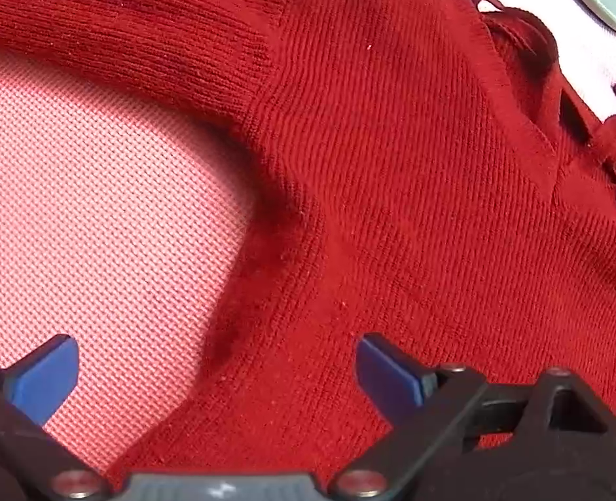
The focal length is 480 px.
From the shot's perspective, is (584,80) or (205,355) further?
(584,80)

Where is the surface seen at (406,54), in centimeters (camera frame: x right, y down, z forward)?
(8.1, -14.9, 35.0)

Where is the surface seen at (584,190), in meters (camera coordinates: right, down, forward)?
(0.251, -0.048, 0.380)

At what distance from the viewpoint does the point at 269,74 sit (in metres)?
0.311

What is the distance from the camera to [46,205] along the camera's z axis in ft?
0.896

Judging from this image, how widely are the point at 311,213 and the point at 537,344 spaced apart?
19.9 cm

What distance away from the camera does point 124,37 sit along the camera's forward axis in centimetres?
27.9

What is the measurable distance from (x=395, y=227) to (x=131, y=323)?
0.587ft

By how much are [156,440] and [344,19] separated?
1.038 feet

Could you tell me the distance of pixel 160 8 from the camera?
0.282m

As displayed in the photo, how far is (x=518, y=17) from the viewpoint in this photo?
1.284ft

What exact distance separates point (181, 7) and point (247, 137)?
10.1 centimetres

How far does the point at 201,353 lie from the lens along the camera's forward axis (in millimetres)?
282

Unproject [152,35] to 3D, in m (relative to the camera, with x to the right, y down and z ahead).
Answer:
(-0.099, -0.143, 0.284)

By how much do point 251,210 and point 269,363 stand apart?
98 mm

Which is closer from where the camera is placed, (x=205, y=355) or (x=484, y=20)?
(x=205, y=355)

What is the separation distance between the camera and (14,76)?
0.283 m

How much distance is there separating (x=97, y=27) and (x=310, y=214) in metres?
0.186

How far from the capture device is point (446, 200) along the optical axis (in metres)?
0.337

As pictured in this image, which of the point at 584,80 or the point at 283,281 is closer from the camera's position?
the point at 283,281

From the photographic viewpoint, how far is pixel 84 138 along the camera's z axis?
288 millimetres
